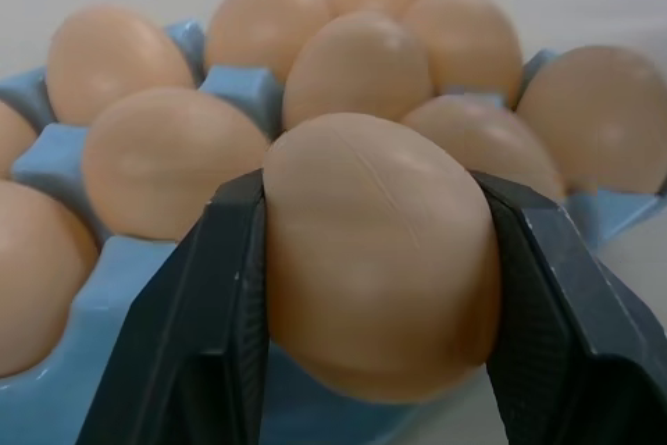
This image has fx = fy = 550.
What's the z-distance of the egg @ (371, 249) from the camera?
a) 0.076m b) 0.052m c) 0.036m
a
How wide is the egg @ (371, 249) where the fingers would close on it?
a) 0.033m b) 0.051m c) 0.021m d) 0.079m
a
